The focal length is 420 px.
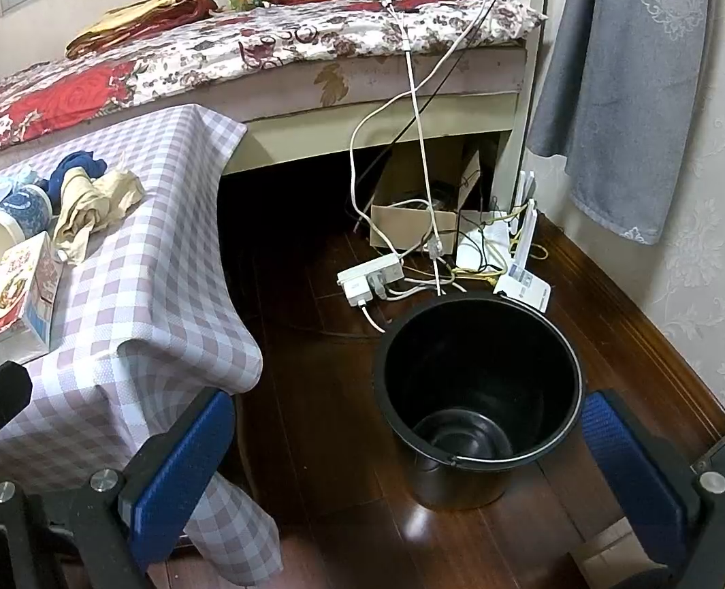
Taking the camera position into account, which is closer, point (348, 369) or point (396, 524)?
point (396, 524)

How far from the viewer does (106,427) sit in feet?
0.81

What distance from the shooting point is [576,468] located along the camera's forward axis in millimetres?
568

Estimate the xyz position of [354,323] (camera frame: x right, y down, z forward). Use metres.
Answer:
(-0.016, 0.057, 0.821)

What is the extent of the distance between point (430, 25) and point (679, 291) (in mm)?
669

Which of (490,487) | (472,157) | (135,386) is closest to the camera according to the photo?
(135,386)

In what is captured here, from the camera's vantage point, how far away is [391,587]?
0.47 m

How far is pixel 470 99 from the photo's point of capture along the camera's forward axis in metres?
0.79

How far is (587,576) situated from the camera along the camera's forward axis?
1.379 ft

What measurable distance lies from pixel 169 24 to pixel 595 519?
158.4 centimetres

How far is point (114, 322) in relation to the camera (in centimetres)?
24.5

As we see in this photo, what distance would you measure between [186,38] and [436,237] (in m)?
0.70

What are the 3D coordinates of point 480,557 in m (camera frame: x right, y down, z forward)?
(0.155, 0.375, 0.492)

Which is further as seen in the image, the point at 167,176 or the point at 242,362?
the point at 167,176

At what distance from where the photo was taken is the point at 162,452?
0.265ft

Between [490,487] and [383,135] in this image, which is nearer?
[490,487]

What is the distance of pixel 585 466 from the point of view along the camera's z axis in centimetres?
56.6

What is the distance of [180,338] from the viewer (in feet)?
0.90

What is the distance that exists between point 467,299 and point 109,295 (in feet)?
1.35

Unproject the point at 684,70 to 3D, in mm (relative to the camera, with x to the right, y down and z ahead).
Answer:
(378, -265, 334)

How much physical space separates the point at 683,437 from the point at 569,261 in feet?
1.54

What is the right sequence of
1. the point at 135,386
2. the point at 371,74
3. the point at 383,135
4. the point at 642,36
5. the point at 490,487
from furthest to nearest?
the point at 383,135 → the point at 371,74 → the point at 490,487 → the point at 642,36 → the point at 135,386

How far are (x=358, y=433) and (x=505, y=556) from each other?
30.2 cm
